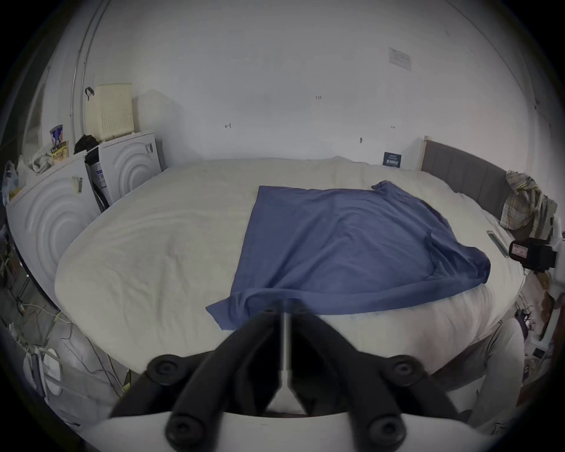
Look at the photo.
Query: Judging by depth only, is the point at (x=264, y=119) nearer to the viewer than the point at (x=430, y=198)? (yes/no)
Result: No
Query: Compute the depth of the point at (x=232, y=354) in camera coordinates. I need it in millimetres.
Result: 54
Query: the depth at the point at (x=208, y=178)? I need it in millimetres.
Result: 696
